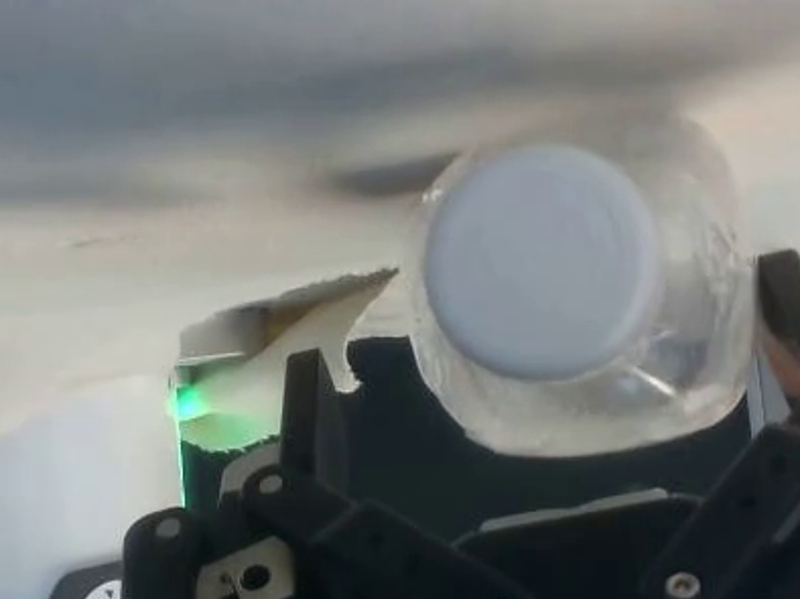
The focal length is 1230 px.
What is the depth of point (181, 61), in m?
0.149
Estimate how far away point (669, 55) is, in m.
0.184
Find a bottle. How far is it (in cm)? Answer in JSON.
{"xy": [581, 291], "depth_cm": 16.5}
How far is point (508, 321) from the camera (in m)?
0.168
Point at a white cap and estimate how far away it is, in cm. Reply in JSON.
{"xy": [541, 269], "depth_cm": 16.6}
